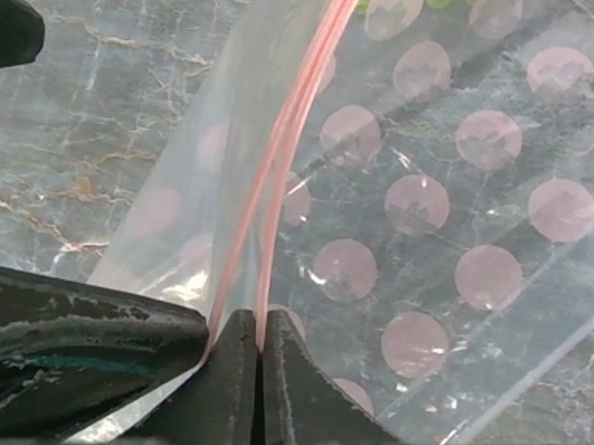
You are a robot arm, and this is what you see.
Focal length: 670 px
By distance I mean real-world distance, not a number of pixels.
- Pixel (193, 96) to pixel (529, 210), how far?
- 15.2 centimetres
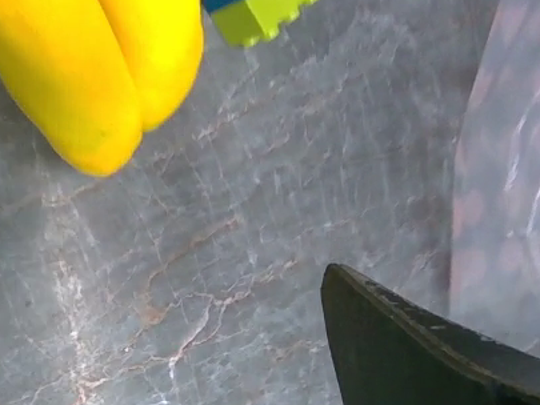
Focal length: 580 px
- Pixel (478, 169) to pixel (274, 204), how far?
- 17.3 centimetres
